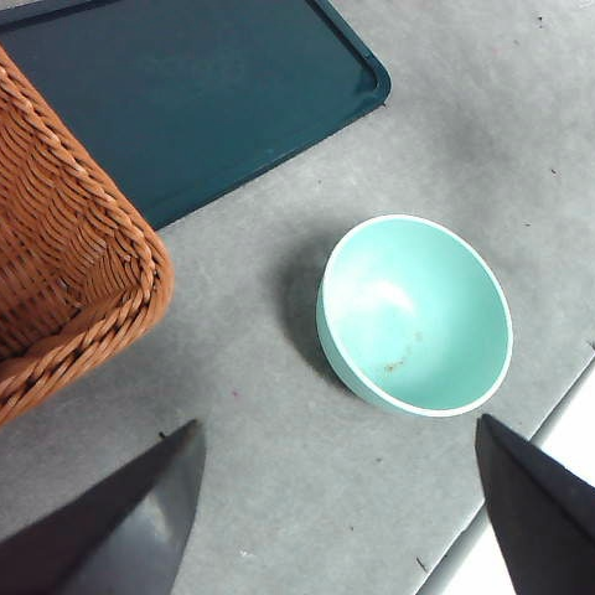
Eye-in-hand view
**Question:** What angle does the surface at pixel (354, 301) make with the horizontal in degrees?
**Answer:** 3 degrees

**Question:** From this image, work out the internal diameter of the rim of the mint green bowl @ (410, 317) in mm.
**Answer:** 112 mm

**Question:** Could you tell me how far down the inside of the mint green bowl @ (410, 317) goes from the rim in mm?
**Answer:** 53 mm

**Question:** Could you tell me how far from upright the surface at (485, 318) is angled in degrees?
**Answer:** 23 degrees

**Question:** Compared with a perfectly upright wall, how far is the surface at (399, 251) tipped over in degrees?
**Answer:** 17 degrees

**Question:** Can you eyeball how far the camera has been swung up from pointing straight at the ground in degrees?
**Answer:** 29 degrees

